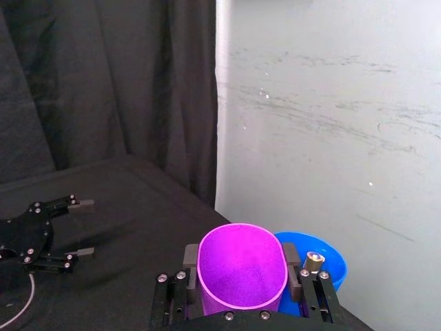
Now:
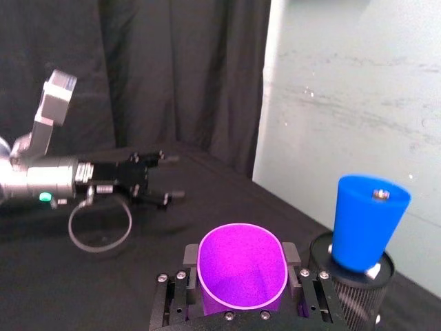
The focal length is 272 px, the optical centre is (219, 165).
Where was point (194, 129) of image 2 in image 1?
[146, 140]
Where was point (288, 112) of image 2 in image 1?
[245, 115]
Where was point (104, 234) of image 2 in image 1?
[10, 299]
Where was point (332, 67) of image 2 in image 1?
[284, 66]
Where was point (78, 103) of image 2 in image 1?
[1, 126]
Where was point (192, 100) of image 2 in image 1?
[139, 110]
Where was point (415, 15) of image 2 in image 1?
[362, 9]
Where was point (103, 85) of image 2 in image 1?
[27, 104]
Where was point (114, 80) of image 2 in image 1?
[41, 97]
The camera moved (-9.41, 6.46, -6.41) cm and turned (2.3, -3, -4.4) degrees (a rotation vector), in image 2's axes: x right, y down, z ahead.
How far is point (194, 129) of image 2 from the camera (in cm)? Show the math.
Same point in image 1: (146, 140)
Lens distortion: small
Corrected for the turn = (146, 140) rotated by (-2.3, 3, 4.4) degrees = (163, 146)
Shift in x = 163 - 194 = -31 px
Pixels from centre = 163 - 219 = -56 px
Depth = (focal length · move right - pixels from centre · move ahead) / shift = (272 · (-9.41) - (-56) · (-6.41)) / (-31) = (-2559.52 - 358.96) / (-31) = -2918.48 / (-31) = 94.1 cm
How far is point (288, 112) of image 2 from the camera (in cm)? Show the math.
Same point in image 1: (245, 115)
Lens distortion: small
Corrected for the turn = (245, 115) rotated by (-2.3, 3, 4.4) degrees = (263, 129)
Shift in x = 263 - 288 = -25 px
Pixels from centre = 263 - 219 = 44 px
Depth = (focal length · move right - pixels from centre · move ahead) / shift = (272 · (-9.41) - 44 · (-6.41)) / (-25) = (-2559.52 - (-282.04)) / (-25) = -2277.48 / (-25) = 91.1 cm
